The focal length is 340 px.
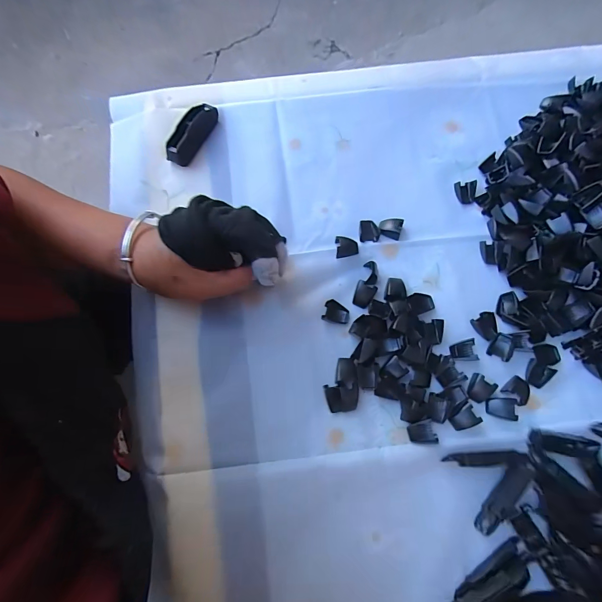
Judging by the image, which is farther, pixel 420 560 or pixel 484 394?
pixel 484 394

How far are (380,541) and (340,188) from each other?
0.317 metres

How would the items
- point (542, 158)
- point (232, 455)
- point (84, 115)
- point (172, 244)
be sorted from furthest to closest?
point (84, 115)
point (542, 158)
point (232, 455)
point (172, 244)

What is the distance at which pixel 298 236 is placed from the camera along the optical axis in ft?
1.094

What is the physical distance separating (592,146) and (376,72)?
233 millimetres

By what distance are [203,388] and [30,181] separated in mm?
252

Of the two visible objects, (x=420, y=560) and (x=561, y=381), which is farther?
(x=561, y=381)

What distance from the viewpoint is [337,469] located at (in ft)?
0.892

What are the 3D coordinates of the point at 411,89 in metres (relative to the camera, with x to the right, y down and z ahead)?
(0.125, -0.241, 0.384)

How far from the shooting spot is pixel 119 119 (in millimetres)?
370

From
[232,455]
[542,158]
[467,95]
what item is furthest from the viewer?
[467,95]

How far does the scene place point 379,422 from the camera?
11.32 inches

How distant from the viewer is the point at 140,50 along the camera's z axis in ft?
3.313

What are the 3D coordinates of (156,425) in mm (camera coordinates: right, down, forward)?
(-121, 104, 283)

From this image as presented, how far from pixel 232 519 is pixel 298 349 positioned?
0.457 ft

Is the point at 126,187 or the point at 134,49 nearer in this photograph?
the point at 126,187

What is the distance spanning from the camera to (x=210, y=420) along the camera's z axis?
0.283 metres

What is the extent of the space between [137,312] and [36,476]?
144 millimetres

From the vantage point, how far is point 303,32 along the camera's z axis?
0.980m

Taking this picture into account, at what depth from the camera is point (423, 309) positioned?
309 millimetres

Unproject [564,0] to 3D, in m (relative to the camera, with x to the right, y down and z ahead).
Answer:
(0.795, -0.907, 1.019)

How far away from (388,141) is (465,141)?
0.084 meters

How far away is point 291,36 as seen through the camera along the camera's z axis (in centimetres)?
98.1
